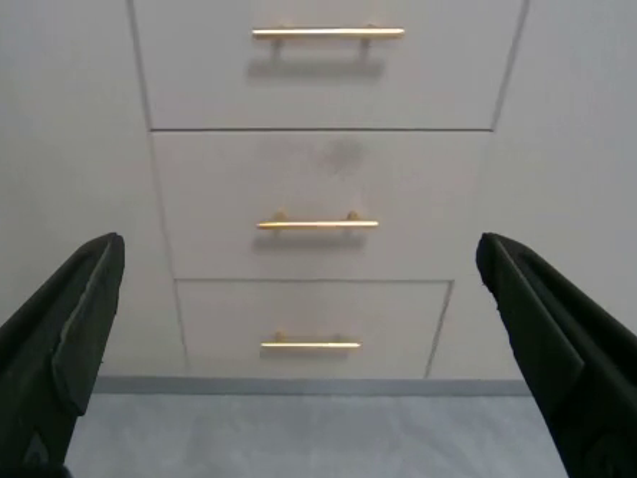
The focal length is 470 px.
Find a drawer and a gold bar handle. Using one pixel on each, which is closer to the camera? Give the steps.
Drawer: pixel (228, 79), depth ~ 52.8 cm
Gold bar handle: pixel (352, 221), depth ~ 63.6 cm
Comparison: 52.8 < 63.6
Closer: drawer
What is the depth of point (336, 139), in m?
0.568
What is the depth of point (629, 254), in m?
0.661
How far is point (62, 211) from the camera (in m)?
0.645
